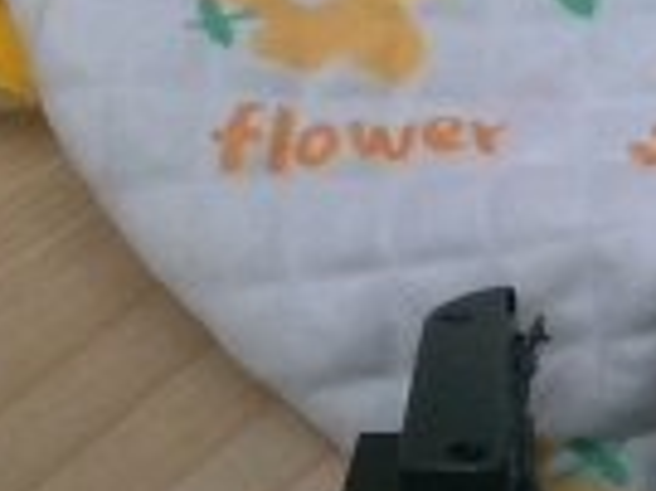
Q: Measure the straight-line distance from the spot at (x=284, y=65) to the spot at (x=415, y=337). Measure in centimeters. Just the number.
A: 3.1
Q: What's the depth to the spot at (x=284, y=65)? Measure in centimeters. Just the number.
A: 10.6
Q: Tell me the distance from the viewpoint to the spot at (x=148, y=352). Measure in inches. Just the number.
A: 5.0
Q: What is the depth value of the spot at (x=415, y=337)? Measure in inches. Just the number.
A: 3.7
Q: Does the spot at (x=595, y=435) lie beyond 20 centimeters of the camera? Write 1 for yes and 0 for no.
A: 0
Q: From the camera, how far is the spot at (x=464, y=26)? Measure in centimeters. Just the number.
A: 10.8
